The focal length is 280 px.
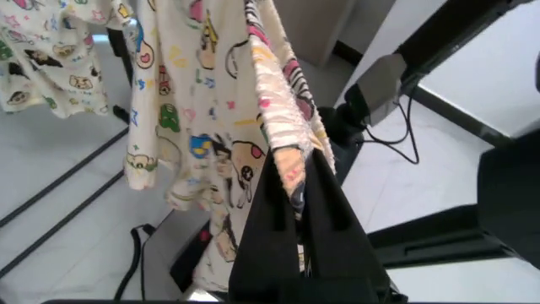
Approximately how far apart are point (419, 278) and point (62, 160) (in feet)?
4.909

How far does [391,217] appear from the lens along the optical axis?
4.058ft

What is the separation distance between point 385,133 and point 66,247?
149.8 cm

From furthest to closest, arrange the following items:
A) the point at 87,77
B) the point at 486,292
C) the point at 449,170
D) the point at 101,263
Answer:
the point at 449,170, the point at 486,292, the point at 101,263, the point at 87,77

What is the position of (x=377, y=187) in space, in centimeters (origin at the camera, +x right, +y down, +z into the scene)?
(52.3, 16.5, 129.9)

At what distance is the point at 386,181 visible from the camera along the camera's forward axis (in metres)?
1.329

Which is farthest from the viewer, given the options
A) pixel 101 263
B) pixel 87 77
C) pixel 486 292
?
pixel 486 292

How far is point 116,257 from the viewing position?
93.3cm

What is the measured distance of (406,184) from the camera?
1.350 metres

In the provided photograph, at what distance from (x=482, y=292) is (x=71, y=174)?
1.719m

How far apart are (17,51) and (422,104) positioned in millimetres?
1836

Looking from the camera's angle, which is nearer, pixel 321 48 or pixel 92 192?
pixel 92 192

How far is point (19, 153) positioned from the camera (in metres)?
1.034

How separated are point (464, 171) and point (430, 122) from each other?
331 mm

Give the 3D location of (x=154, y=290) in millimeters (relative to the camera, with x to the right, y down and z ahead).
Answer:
(-293, 357, 710)

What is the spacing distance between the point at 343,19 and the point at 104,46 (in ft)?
4.081

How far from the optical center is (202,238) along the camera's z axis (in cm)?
75.9

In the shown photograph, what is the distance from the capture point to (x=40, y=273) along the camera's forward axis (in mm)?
865

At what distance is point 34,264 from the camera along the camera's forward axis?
34.36 inches

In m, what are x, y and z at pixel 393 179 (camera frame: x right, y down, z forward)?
(0.620, 0.129, 1.341)

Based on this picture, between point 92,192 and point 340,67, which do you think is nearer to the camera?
point 92,192

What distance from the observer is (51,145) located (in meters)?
1.075

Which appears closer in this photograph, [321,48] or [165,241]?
[165,241]
